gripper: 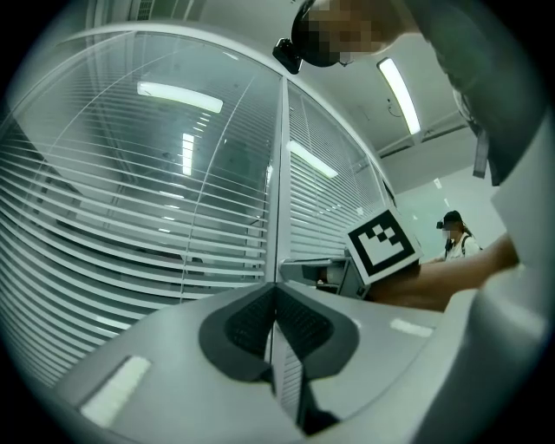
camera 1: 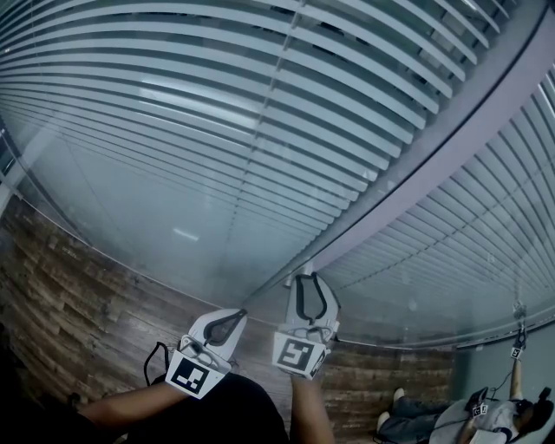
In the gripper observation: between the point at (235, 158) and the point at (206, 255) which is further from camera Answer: point at (235, 158)
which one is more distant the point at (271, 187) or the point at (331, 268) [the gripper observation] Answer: point at (271, 187)
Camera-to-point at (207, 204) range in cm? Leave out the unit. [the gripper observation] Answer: 22.9
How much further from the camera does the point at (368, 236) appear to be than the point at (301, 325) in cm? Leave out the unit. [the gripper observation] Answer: 7.0
